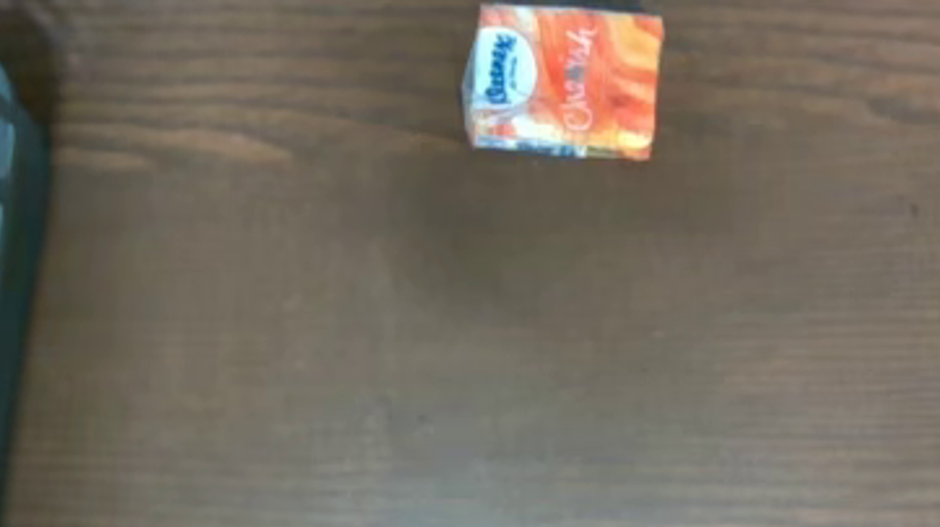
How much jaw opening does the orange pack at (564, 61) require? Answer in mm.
73 mm

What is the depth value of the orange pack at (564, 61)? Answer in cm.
32.8 cm

